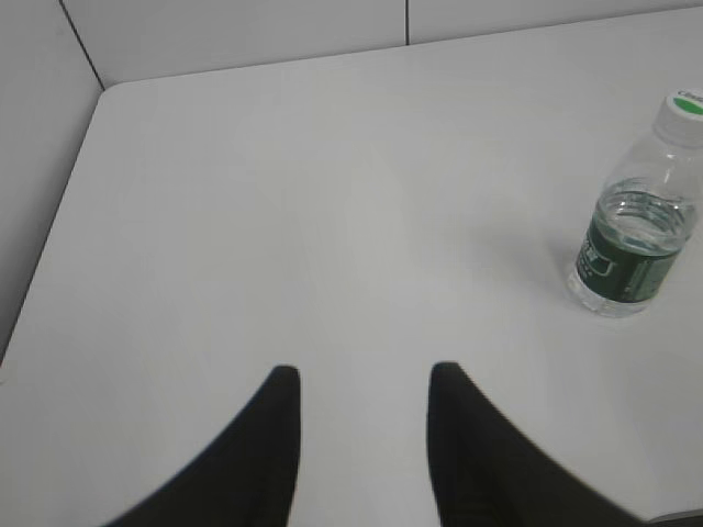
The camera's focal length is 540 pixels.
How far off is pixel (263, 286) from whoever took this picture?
~47.2 centimeters.
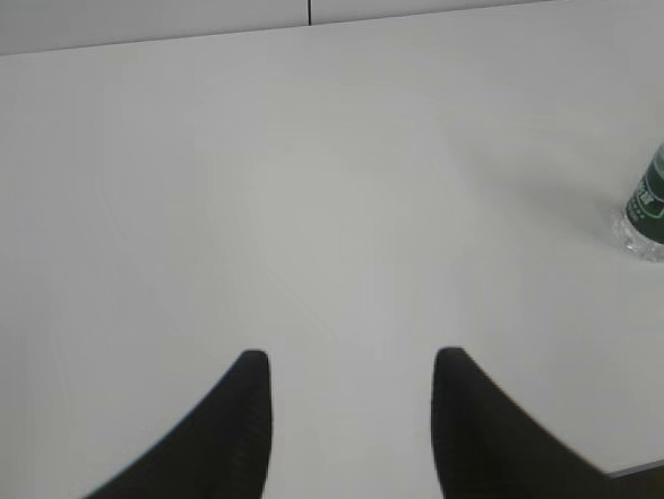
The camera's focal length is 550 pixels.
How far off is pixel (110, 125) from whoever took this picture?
~59.4 centimeters.
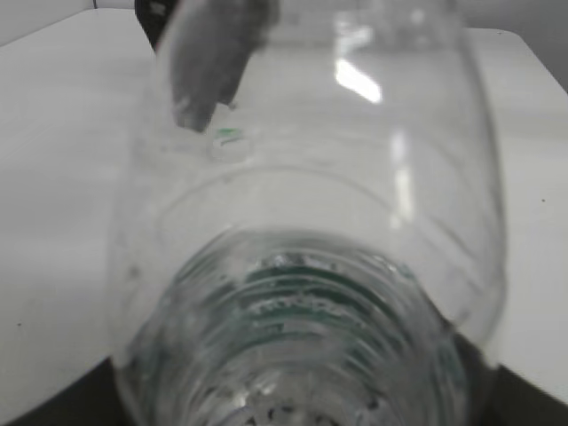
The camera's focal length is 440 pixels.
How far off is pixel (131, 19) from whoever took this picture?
~57.0 centimeters.
